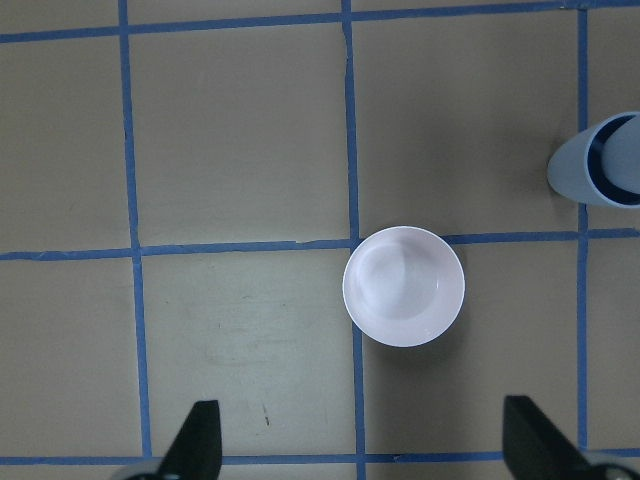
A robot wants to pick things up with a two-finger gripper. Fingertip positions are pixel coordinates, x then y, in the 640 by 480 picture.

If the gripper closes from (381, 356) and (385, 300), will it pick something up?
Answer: Yes

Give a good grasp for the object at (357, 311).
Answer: [[404, 354], [408, 304]]

